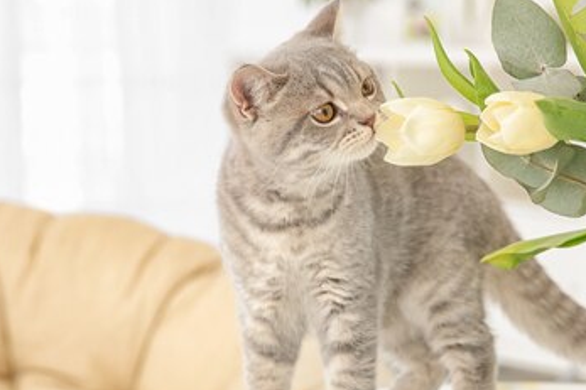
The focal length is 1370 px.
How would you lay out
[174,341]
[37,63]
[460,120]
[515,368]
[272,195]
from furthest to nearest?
[37,63]
[515,368]
[174,341]
[272,195]
[460,120]

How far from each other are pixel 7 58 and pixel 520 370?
6.97 feet

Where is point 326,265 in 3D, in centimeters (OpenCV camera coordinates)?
(3, 7, 137)

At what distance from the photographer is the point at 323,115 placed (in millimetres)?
1339

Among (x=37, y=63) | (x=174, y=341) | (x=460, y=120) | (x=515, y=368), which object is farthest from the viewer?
(x=37, y=63)

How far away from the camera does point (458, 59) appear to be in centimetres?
422

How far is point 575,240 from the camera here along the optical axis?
1209mm

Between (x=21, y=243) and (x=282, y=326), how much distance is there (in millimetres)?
1166

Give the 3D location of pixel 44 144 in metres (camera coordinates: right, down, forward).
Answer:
(-0.90, -0.18, 5.01)

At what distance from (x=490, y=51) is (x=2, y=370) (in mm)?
2106

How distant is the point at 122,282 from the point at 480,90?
1319mm

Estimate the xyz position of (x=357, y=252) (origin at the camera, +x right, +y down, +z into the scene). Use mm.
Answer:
(64, 58, 1367)

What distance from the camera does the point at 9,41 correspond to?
4924 mm

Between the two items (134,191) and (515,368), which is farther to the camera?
(134,191)

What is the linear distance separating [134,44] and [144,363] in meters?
2.97

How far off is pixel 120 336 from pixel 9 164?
8.80 ft

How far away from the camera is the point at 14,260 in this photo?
2467 millimetres

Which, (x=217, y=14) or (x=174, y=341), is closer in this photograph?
(x=174, y=341)

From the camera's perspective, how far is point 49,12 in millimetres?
5004

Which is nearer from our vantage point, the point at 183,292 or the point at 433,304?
the point at 433,304

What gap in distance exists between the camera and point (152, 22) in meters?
5.21

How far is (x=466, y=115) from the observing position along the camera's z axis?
1.16 m

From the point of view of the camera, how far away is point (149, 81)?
5.23 meters
